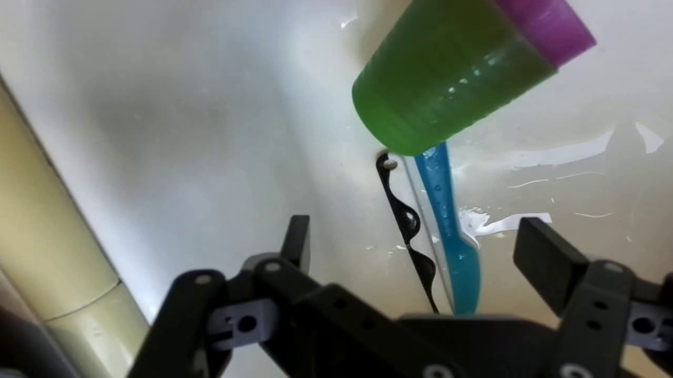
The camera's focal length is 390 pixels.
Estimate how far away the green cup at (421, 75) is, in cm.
18.2
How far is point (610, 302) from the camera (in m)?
0.092
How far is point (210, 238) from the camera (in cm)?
32.1
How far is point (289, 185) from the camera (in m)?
0.285
